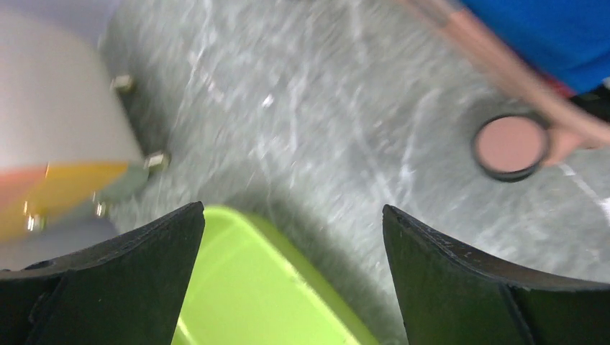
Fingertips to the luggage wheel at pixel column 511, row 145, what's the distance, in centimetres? Approximately 20.8 centimetres.
